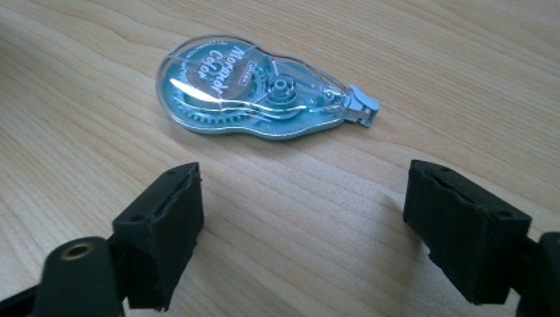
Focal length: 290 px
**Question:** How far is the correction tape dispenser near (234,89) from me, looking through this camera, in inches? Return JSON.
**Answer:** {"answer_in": 4.7}

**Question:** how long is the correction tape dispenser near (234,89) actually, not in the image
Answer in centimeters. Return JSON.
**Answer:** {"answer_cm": 9.0}

